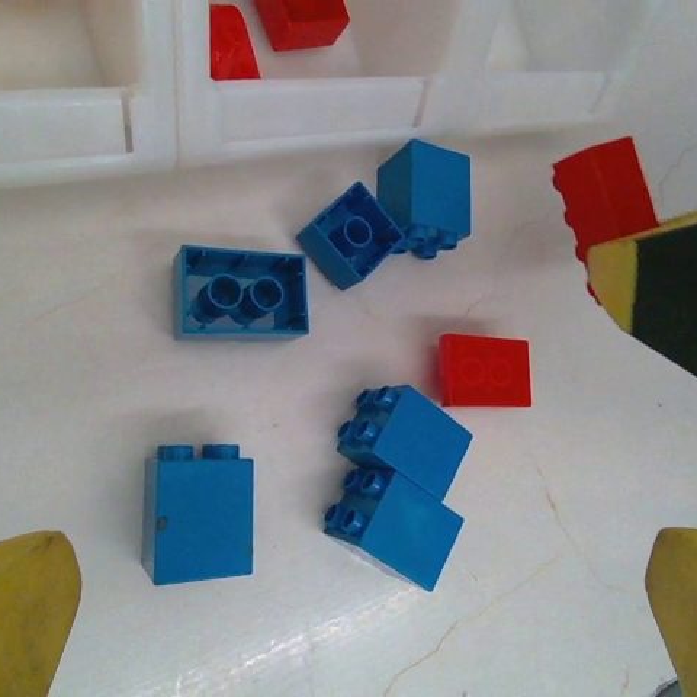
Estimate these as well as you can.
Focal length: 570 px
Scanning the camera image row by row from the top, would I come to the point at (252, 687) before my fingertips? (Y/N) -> N
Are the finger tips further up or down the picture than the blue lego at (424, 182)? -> Down
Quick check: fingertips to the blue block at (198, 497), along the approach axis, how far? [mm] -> 76 millimetres
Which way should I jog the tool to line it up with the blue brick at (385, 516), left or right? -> Right
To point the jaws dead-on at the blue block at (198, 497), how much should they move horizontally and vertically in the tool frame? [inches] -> Left 2.0 inches, then down 2.0 inches
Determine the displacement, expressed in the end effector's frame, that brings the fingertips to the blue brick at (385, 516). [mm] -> Right 10 millimetres, then down 78 millimetres, then forward 97 millimetres
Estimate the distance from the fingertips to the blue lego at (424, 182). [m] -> 0.188 metres
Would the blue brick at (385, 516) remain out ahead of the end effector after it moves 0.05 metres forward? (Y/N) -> Y
